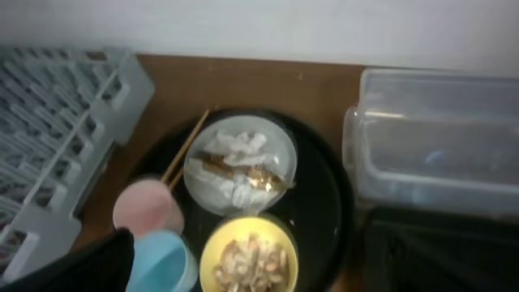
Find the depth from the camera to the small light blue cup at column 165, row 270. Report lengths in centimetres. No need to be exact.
32 cm
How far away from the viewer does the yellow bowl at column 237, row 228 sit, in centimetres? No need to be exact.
36 cm
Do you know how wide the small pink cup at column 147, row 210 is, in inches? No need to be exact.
3 in
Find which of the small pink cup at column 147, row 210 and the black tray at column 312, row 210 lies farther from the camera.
The black tray
